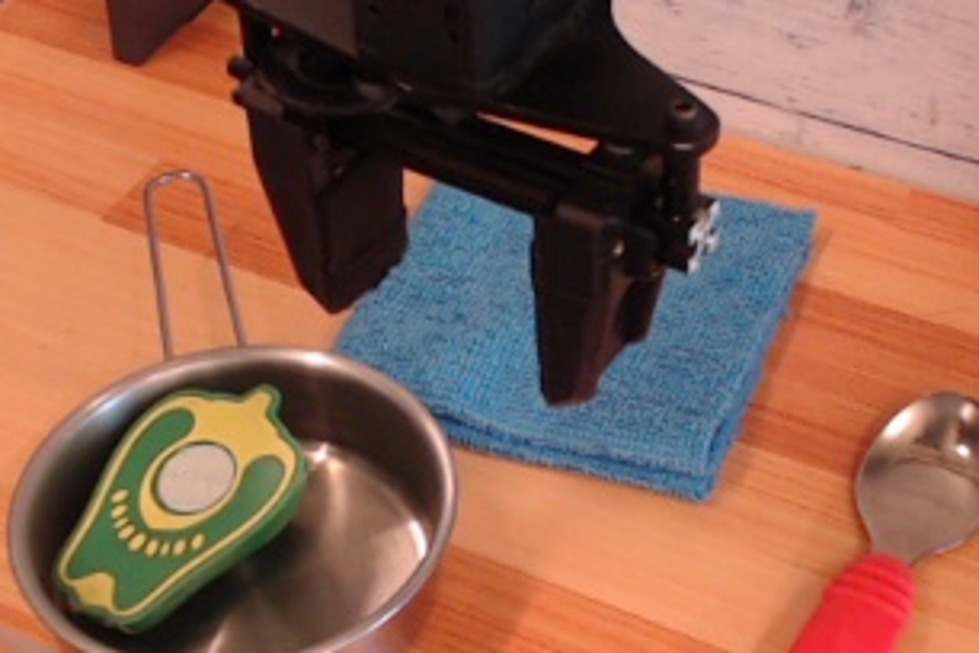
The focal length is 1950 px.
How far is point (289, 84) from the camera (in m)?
0.36
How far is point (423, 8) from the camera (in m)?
0.32
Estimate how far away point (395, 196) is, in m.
0.39
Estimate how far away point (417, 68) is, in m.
0.33
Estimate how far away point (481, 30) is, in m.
0.32
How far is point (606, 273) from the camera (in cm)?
33.4
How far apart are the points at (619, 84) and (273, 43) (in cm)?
7.2
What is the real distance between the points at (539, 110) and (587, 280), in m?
0.03
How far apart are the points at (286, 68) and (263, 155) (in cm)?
1.7
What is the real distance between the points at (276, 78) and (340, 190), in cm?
2.7
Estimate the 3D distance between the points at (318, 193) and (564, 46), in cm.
5.9
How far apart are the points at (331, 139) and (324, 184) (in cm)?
0.9
